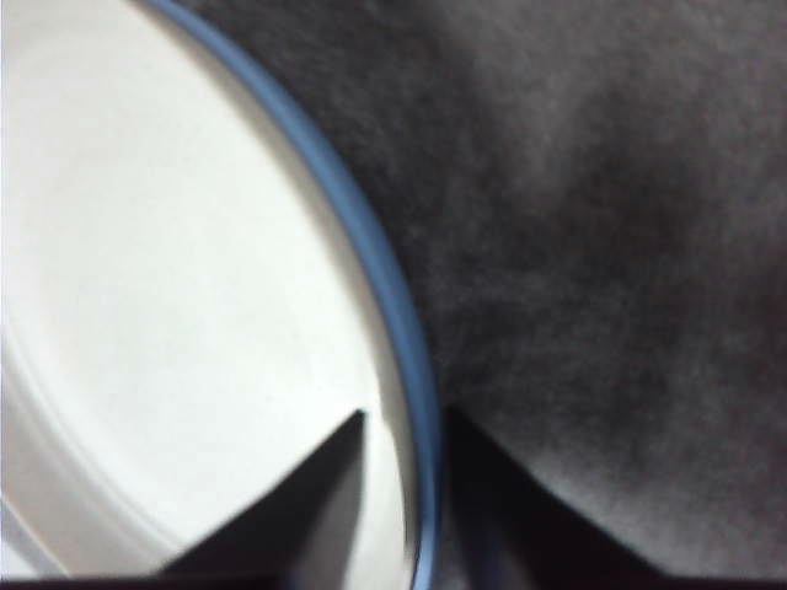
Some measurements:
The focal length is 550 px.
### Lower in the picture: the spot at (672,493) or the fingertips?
the spot at (672,493)

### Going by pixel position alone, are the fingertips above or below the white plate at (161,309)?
below

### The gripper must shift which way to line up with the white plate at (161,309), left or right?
left

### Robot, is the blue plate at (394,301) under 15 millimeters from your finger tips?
no

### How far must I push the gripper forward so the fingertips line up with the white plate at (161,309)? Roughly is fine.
2 inches

